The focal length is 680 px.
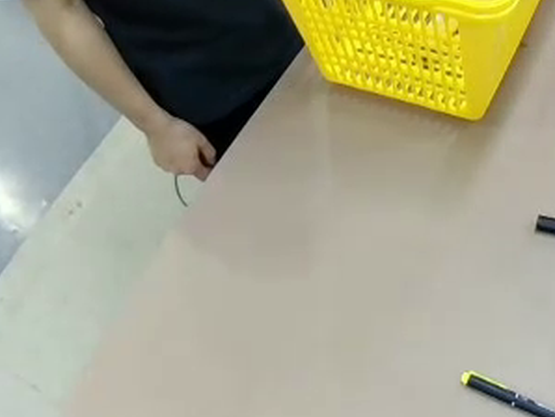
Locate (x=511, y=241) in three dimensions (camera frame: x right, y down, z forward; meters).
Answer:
(0.214, 0.030, 0.593)

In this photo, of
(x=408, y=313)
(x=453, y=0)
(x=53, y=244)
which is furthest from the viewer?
(x=53, y=244)

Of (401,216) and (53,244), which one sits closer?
(401,216)

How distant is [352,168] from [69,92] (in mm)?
1836

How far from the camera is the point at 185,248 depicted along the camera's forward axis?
671 millimetres

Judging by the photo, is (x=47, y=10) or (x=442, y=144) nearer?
(x=442, y=144)

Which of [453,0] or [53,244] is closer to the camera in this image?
[453,0]

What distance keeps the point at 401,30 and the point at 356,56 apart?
0.287ft

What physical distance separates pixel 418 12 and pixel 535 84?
0.683ft

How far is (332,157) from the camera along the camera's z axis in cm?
69.1

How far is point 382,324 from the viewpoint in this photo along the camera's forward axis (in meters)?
0.579

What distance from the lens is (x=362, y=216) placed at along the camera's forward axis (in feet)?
2.112

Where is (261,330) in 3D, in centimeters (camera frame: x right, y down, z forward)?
(-1.5, 11.0, 60.4)

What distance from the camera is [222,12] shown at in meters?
0.844

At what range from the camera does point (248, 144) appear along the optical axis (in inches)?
28.58

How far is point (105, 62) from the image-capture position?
82.9cm

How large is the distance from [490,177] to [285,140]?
0.219 m

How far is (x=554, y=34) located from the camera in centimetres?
72.2

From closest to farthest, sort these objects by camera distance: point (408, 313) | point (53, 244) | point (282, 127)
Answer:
point (408, 313), point (282, 127), point (53, 244)

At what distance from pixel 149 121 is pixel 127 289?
0.943m

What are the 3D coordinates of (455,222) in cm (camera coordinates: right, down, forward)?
(16.6, 1.3, 61.7)

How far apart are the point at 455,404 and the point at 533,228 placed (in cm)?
18.5

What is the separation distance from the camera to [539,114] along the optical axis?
0.663 meters
